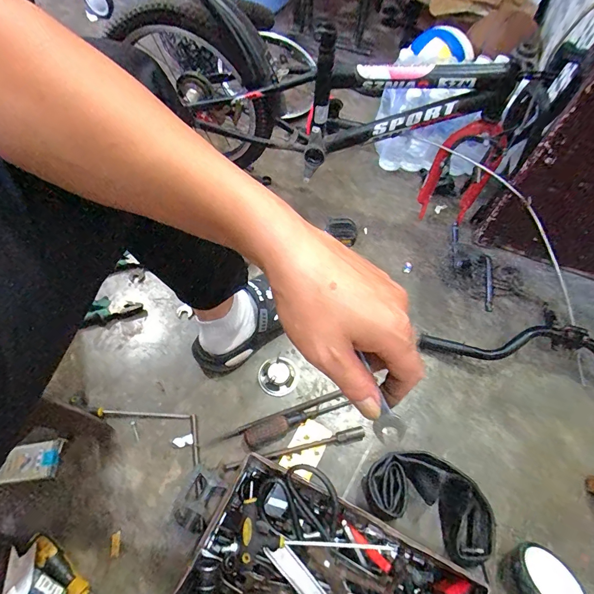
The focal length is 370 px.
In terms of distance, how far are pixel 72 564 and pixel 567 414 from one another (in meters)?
0.877

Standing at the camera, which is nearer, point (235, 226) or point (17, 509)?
point (235, 226)

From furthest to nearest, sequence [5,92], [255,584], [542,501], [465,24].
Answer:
[465,24], [542,501], [255,584], [5,92]

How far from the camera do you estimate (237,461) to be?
62.3cm

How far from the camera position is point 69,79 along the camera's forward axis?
21.6 centimetres

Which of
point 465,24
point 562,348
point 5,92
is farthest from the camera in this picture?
point 465,24

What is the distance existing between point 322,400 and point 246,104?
62.8cm

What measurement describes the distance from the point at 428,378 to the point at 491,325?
0.704 ft

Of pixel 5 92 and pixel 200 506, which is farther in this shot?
pixel 200 506

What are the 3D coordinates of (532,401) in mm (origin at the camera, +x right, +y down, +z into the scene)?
(458, 203, 718)

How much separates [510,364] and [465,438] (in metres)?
0.186

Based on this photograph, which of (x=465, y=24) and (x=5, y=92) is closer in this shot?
(x=5, y=92)

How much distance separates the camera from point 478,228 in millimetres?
903

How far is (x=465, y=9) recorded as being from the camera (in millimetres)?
1227

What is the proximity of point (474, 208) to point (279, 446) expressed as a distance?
0.708m

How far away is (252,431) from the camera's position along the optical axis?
63.3 centimetres

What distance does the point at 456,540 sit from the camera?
568 millimetres

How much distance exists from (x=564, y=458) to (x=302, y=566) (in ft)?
1.670

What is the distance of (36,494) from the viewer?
57.9 centimetres

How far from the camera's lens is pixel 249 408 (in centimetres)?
67.4

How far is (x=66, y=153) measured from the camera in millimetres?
216

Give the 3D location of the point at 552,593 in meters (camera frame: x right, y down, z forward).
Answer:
(0.349, 0.406, 0.504)

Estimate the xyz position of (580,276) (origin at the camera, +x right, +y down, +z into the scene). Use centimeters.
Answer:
(69.7, -5.1, 90.7)
